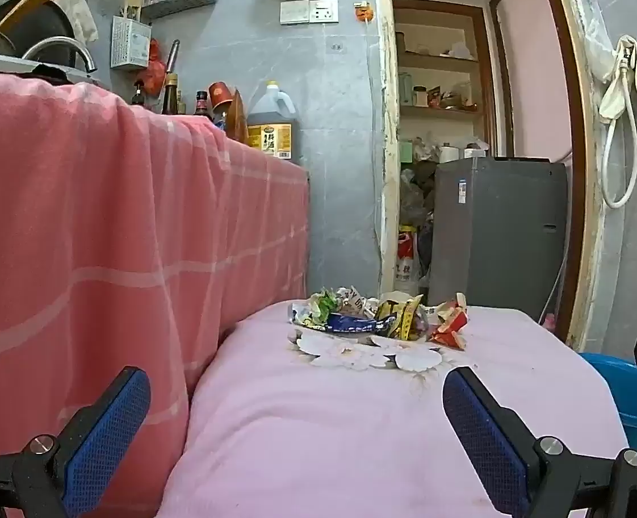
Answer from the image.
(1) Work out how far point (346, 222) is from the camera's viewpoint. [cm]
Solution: The camera sees point (346, 222) at a depth of 96.5 centimetres.
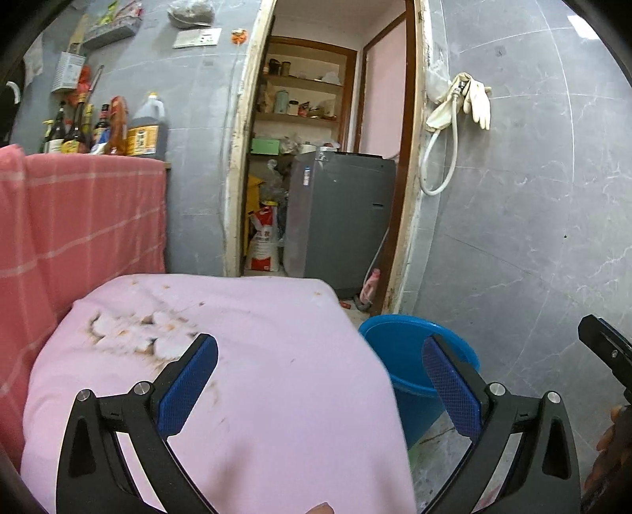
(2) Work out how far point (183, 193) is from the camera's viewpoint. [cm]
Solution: The camera sees point (183, 193) at a depth of 70.2 centimetres.
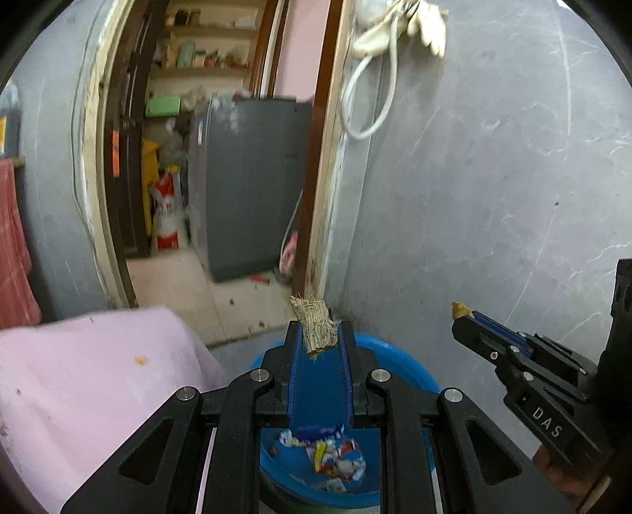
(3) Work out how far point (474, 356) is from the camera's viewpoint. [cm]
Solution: The camera sees point (474, 356) at a depth of 51.9 centimetres.
